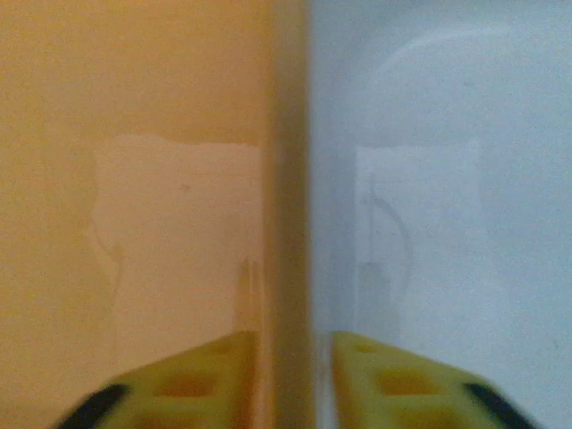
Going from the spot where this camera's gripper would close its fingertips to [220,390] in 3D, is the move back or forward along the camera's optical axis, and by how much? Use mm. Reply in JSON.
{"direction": "back", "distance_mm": 31}

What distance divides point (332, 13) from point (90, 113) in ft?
0.305

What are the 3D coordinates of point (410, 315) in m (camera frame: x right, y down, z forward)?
(0.042, 0.033, 0.119)

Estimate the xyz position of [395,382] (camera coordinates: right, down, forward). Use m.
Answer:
(0.022, 0.033, 0.071)

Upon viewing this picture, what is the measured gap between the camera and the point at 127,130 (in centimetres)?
12.7

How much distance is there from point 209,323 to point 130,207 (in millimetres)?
51

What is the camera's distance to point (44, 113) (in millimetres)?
129

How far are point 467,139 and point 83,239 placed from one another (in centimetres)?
14.0

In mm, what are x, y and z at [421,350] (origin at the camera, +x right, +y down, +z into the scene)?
(46, 45, 118)

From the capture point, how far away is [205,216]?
0.414 feet

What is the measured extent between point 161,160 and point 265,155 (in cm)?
3.8

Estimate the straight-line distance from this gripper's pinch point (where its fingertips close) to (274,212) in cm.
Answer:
4.8

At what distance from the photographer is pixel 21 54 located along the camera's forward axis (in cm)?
12.7

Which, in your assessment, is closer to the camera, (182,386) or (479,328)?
(182,386)

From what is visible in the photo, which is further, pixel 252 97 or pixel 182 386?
pixel 252 97

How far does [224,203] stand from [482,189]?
0.087m

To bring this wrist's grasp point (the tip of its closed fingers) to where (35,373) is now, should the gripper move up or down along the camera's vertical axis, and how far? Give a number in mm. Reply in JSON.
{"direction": "down", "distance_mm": 25}

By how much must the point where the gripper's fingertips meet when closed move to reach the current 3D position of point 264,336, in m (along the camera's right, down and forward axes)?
(-0.009, 0.006, 0.028)

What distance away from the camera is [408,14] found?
112mm

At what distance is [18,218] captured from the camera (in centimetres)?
13.1

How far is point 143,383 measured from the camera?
6.4 centimetres

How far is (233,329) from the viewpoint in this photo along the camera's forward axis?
0.125 meters

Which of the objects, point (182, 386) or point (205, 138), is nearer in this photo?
point (182, 386)

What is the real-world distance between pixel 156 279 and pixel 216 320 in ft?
0.088

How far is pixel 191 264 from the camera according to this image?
12.7cm
